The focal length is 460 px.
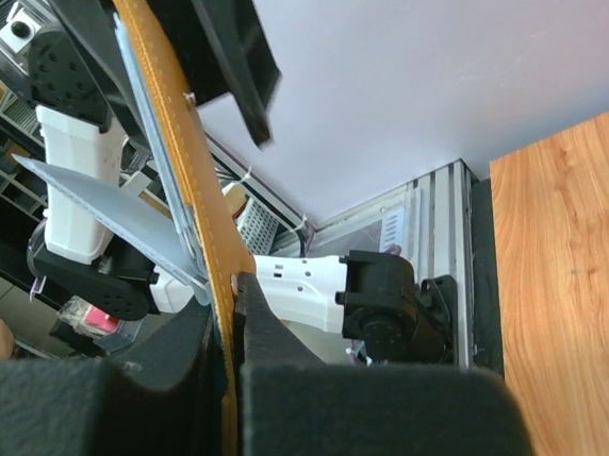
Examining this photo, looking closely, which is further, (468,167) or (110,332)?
(110,332)

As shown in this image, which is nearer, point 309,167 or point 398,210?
point 398,210

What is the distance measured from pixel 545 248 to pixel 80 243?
477 millimetres

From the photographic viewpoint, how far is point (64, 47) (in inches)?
10.68

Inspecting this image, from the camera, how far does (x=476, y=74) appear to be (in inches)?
23.70

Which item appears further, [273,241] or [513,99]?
[273,241]

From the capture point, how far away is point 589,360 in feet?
1.37

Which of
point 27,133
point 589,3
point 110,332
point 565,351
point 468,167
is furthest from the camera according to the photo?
point 27,133

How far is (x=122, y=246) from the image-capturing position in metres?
0.46

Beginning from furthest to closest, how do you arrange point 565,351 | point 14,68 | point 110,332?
point 110,332 → point 14,68 → point 565,351

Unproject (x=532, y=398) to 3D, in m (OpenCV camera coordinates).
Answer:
(0.199, 0.150, 0.428)

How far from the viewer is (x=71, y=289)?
0.45 metres

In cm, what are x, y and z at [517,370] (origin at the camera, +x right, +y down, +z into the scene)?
(19.7, 13.3, 45.1)

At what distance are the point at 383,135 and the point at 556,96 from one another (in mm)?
218

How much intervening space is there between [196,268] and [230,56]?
7.5 centimetres

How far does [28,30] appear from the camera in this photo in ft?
2.02

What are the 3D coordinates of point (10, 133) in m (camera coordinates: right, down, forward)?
(-2.607, -0.840, 3.759)

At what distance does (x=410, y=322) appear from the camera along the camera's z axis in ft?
1.42

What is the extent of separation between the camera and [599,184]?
51.7 centimetres

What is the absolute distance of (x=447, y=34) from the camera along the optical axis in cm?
57.2

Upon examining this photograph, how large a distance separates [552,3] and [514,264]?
28.8 centimetres

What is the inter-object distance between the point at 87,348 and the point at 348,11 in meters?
3.90

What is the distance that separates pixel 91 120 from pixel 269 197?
50.4cm
